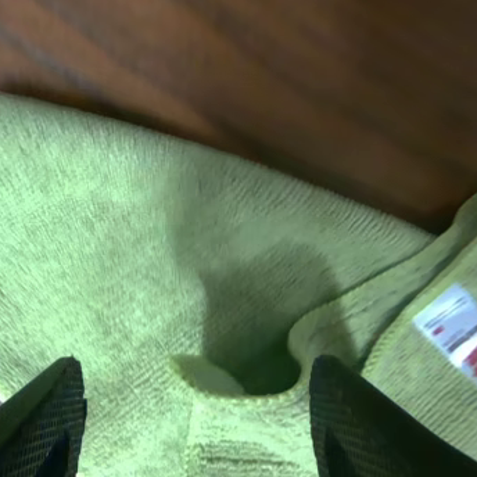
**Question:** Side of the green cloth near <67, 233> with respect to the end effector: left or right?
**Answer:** Hmm, left.

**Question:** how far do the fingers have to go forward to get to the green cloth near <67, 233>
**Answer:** Around 5.5 centimetres to go.

